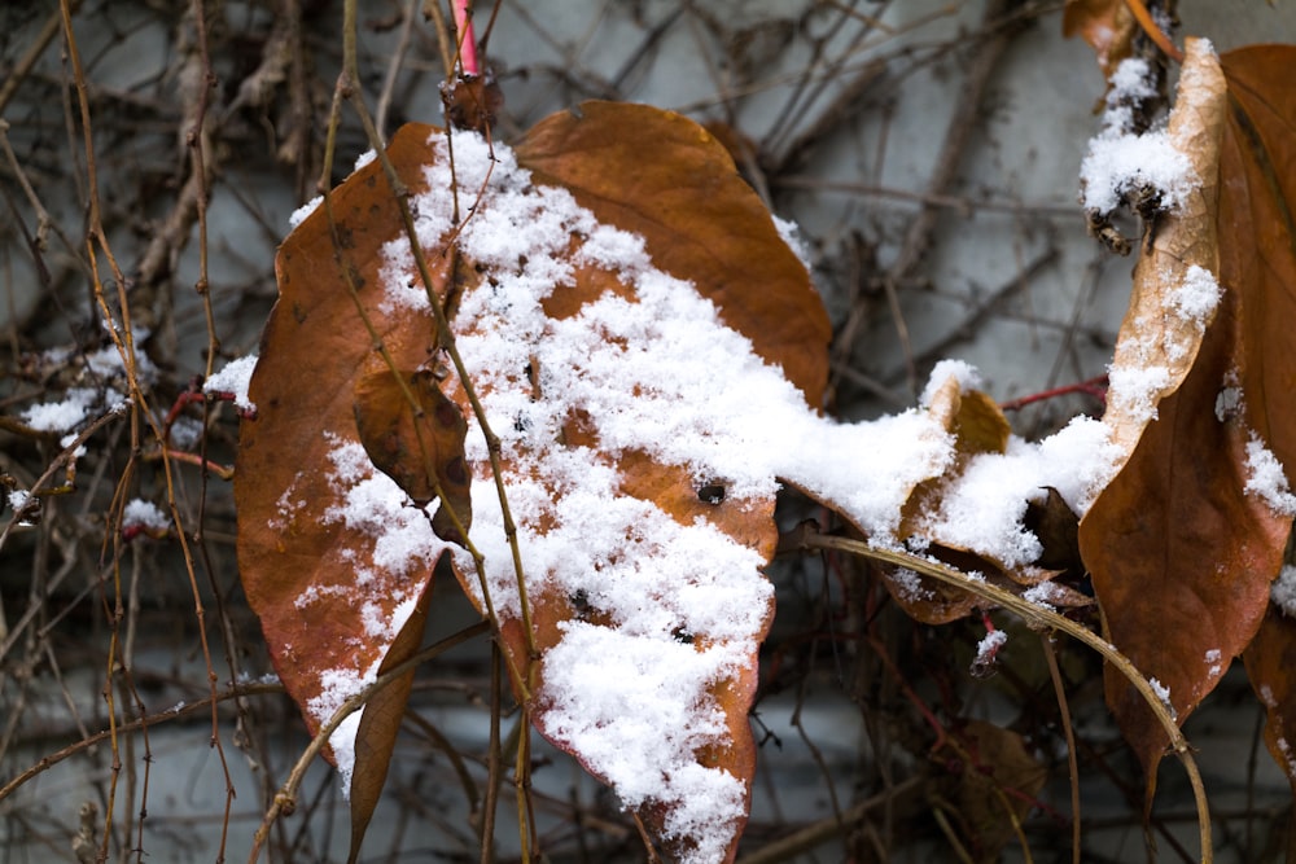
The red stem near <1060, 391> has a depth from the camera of 24.9 centimeters.
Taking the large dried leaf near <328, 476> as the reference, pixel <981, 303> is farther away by 8.4 centimeters.
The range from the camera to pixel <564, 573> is 21.1 centimeters.
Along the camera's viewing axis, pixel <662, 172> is 23.5 centimeters out.
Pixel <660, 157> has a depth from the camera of 23.5 centimeters.
